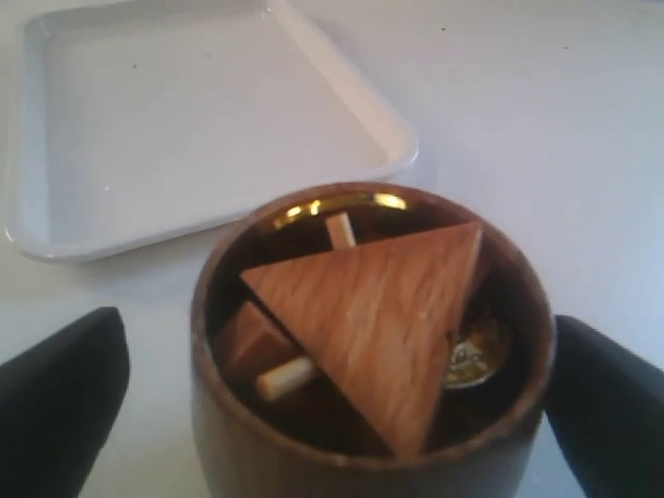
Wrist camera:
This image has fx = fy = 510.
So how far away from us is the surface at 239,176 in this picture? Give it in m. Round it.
0.24
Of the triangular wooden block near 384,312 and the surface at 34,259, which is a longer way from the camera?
surface at 34,259
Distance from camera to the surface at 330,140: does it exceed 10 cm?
Yes
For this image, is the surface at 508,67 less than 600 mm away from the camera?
Yes
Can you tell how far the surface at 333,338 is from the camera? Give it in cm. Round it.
9
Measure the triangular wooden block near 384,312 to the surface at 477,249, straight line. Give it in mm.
25
